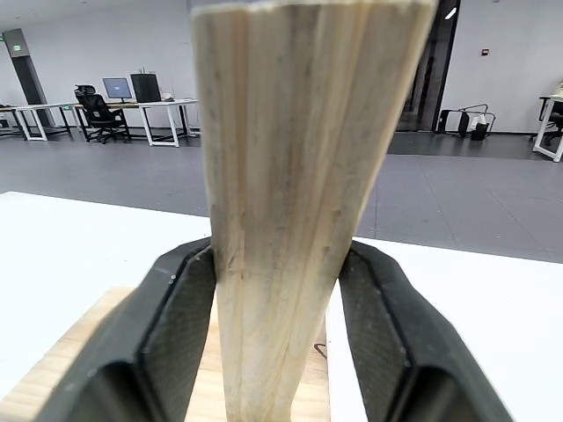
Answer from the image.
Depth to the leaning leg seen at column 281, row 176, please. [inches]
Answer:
2.6 in
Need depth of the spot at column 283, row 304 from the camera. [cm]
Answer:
9.2 cm
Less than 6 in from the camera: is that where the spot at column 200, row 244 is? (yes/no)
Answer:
yes
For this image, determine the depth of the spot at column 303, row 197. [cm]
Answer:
6.9 cm
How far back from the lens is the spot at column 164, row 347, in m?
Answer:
0.055 m
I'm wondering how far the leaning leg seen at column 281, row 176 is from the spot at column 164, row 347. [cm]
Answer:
4.6 cm
